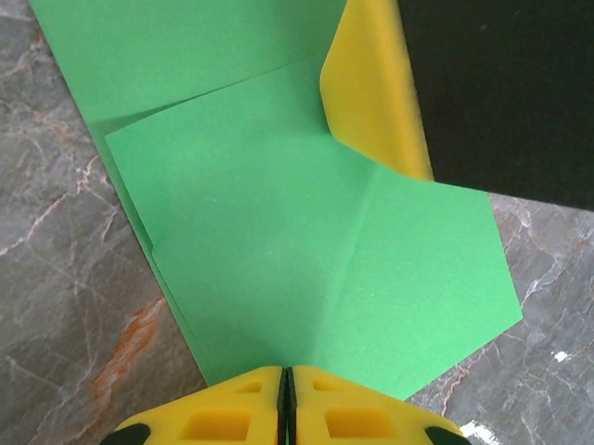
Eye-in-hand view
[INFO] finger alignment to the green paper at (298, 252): 3 millimeters right, then 27 millimeters up.
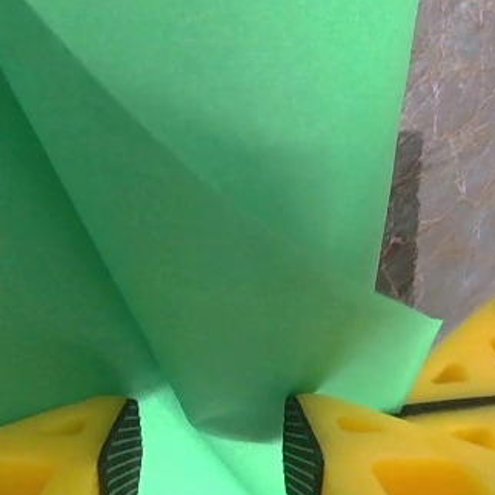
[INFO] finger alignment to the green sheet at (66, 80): 17 millimeters left, then 54 millimeters up.
